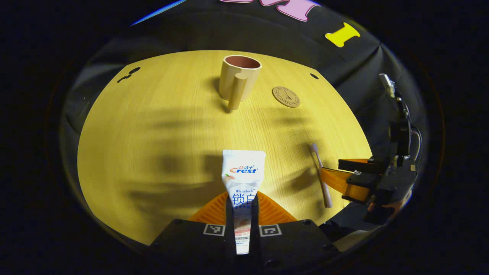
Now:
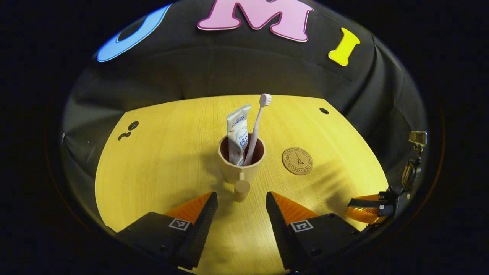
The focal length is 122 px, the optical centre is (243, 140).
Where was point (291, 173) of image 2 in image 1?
[279, 103]
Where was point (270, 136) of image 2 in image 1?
[262, 76]
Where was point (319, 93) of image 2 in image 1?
[312, 63]
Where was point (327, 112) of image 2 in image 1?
[317, 78]
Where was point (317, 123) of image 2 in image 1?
[306, 81]
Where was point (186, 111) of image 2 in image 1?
[188, 57]
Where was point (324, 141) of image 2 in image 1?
[311, 93]
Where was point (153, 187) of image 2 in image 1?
[147, 109]
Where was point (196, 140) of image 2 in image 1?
[196, 74]
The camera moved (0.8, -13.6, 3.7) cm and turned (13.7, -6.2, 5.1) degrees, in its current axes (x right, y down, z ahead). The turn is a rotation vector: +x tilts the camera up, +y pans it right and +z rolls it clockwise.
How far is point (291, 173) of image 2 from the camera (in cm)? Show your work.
In image 1: (279, 103)
Lens distortion: too large to triangulate
Depth ≈ 27.3 cm
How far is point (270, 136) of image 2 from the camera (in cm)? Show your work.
In image 1: (262, 76)
Lens distortion: too large to triangulate
Depth ≈ 35.0 cm
